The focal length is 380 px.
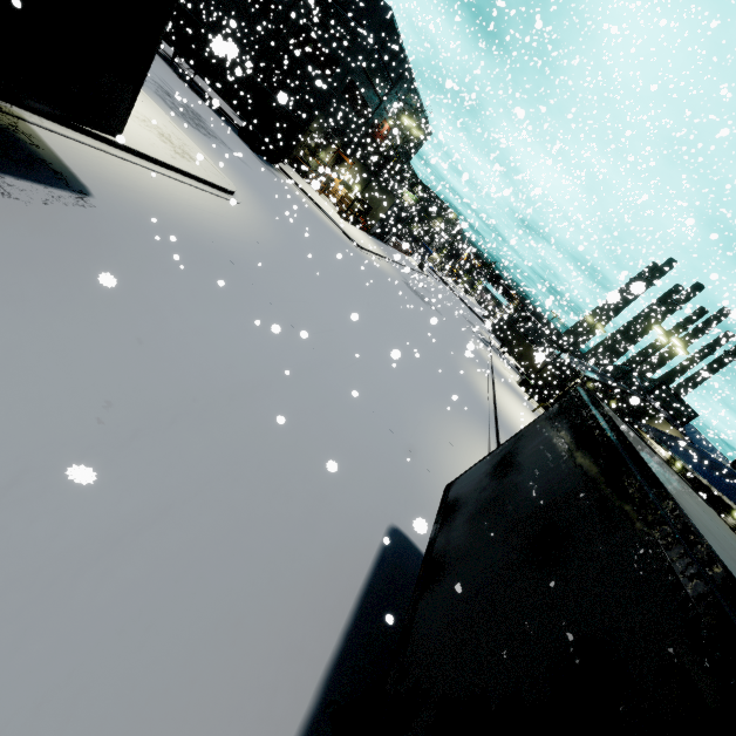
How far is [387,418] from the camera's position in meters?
10.6

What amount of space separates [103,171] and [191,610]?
10.3 m

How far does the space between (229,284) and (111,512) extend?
22.7ft

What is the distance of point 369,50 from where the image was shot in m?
32.9

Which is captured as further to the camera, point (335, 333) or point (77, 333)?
point (335, 333)

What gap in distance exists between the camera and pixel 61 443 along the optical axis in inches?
161

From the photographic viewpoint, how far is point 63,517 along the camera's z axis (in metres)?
3.61

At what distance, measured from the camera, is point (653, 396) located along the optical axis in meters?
39.9

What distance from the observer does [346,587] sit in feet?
17.7

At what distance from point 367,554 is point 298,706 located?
2444 millimetres

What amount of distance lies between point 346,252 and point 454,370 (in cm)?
1090

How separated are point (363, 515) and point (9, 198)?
26.6ft

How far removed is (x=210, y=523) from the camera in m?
4.62

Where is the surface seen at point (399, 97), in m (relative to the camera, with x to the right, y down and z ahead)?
(3.46, -30.07, 41.86)

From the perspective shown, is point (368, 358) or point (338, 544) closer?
point (338, 544)

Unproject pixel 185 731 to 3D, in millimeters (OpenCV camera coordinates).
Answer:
(-1532, 3062, 3144)

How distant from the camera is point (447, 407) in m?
15.8

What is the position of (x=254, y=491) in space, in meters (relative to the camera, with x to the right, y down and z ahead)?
(-1.65, 1.81, 5.47)

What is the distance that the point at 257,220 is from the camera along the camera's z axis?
15.8 metres

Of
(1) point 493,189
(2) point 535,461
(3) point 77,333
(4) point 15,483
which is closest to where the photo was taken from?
(4) point 15,483

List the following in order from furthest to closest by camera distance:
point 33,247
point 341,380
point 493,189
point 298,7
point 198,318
point 298,7
point 493,189
point 341,380
point 198,318
point 33,247

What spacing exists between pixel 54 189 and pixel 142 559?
7530mm
